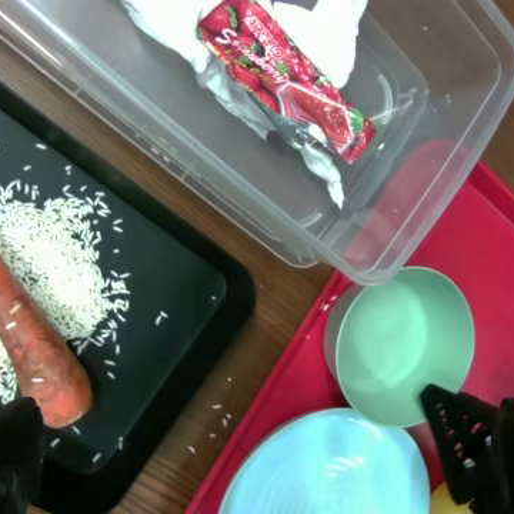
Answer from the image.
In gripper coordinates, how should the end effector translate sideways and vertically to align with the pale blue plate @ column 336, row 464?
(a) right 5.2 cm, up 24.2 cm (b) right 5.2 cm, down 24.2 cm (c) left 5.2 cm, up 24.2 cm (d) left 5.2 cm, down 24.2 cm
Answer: (b)
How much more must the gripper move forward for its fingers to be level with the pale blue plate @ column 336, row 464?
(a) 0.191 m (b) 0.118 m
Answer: (a)
